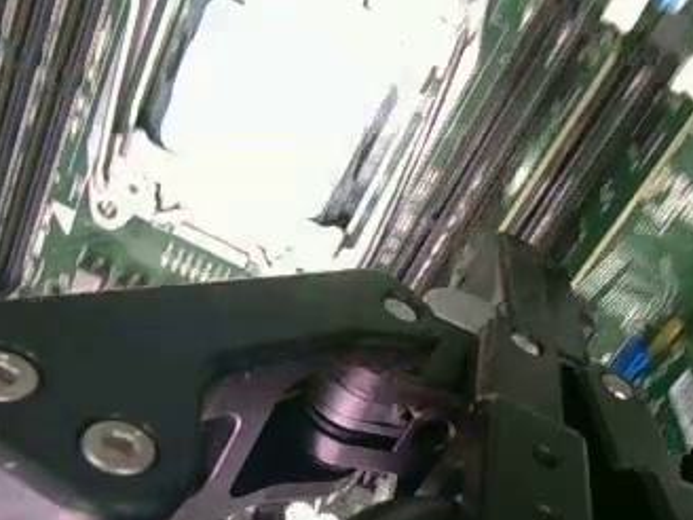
the spot at [70, 366] camera depth - 8 cm.
camera range to the spot at [512, 72] - 20 cm.
the spot at [423, 153] distance from viewpoint - 21 cm.
distance between the spot at [17, 79] and the spot at [641, 277] - 16 cm.
camera-to-spot at [17, 79] distance - 21 cm.
